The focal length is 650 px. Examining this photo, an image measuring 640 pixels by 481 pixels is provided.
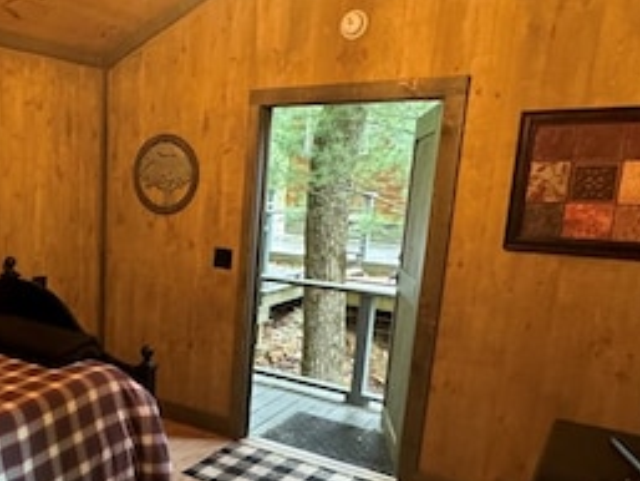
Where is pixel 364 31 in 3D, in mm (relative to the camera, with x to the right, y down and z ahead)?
(145, -950, 3338)

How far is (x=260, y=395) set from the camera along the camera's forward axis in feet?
15.4

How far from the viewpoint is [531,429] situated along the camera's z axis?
318 centimetres

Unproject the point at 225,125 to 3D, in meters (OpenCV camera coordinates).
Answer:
(-0.55, -0.61, 3.64)

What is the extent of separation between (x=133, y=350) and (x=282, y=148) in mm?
2578

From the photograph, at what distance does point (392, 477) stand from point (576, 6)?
225cm

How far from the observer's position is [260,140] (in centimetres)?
357

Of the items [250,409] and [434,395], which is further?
[250,409]

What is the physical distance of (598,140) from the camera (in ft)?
9.90

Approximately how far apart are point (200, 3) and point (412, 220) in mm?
1620

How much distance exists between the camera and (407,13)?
129 inches

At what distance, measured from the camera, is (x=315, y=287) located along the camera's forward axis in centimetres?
504

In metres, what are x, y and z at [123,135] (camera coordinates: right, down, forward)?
(-1.21, -0.64, 3.90)

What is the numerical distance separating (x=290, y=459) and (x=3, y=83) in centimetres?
257

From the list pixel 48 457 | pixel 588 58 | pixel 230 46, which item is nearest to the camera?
pixel 48 457

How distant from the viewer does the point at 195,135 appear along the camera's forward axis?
3.71 m

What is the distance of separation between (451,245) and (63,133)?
7.18 ft

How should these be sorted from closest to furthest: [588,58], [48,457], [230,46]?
1. [48,457]
2. [588,58]
3. [230,46]

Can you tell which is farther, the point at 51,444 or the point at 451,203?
the point at 451,203

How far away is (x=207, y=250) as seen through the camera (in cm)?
374

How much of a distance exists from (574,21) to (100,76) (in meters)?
2.42

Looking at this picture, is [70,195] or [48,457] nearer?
[48,457]

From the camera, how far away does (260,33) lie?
11.6 feet
